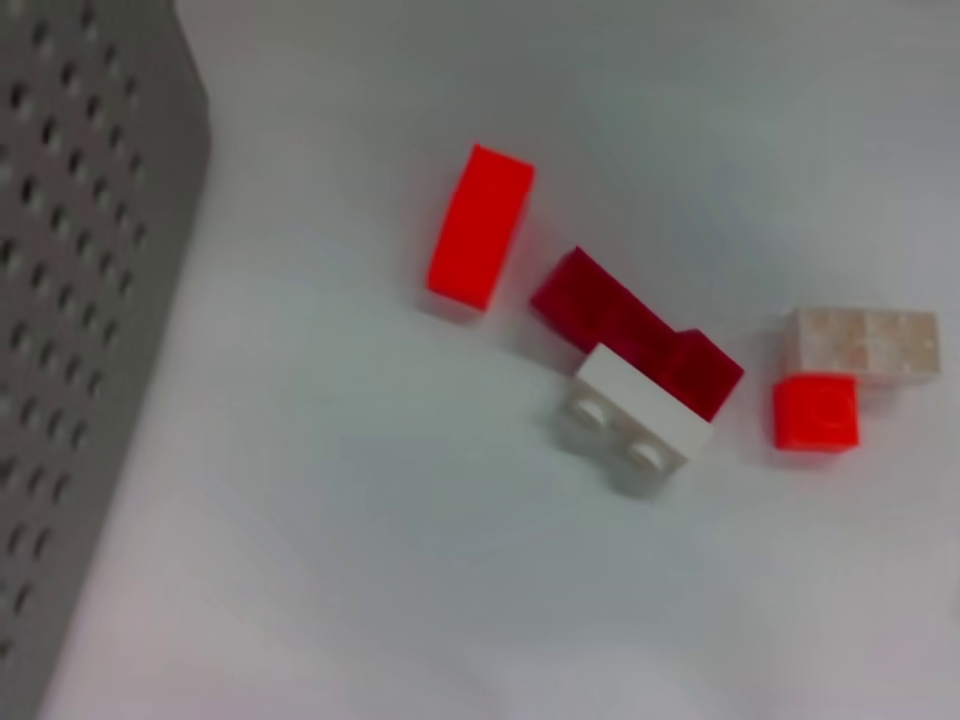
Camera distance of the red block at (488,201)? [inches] 8.3 inches
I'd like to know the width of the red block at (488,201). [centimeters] 1.6 centimeters
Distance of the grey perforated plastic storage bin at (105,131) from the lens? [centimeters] 16.2 centimeters
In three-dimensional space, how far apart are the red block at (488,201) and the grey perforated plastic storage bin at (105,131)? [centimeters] 8.4 centimeters
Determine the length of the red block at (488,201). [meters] 0.035 meters
